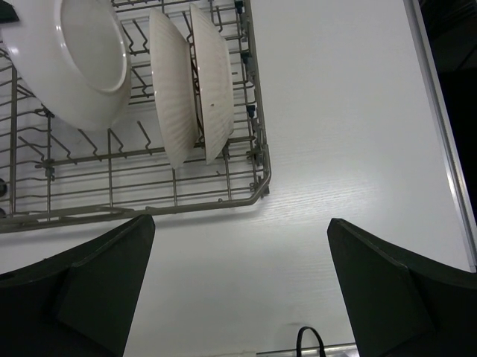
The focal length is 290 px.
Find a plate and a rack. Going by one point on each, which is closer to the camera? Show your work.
Plate: at (173, 85), depth ≈ 31.5 cm
Rack: at (67, 175), depth ≈ 51.2 cm
Comparison: 31.5 < 51.2
Closer: plate
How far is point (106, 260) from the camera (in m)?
0.10
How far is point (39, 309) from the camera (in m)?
0.07
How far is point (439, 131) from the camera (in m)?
0.50
